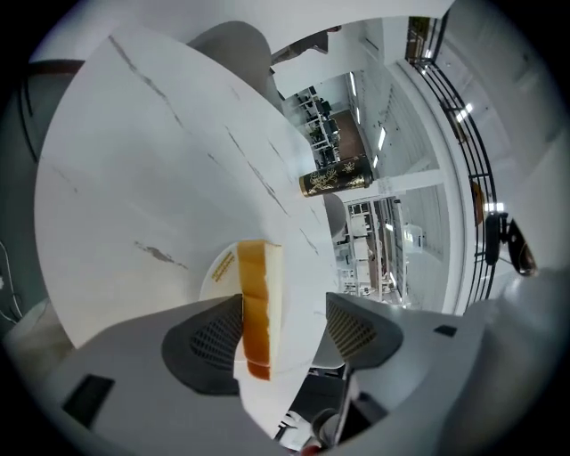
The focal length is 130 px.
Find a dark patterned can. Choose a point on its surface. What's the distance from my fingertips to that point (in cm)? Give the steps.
Where the fingertips would meet: at (295, 289), depth ≈ 11.0 cm
Dark patterned can: at (333, 175), depth ≈ 31.2 cm
Forward = object depth - fingertip depth = 31.2 - 11.0 = 20.2 cm
Right of the fingertips ≈ 11.0 cm
Down from the fingertips ≈ -18.2 cm
Total distance = √(forward² + right² + down²) = √(20.2² + 11.0² + (-18.2)²) = 29.3 cm
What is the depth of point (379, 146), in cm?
347.3
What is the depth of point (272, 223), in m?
0.228
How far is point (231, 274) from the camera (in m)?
0.135
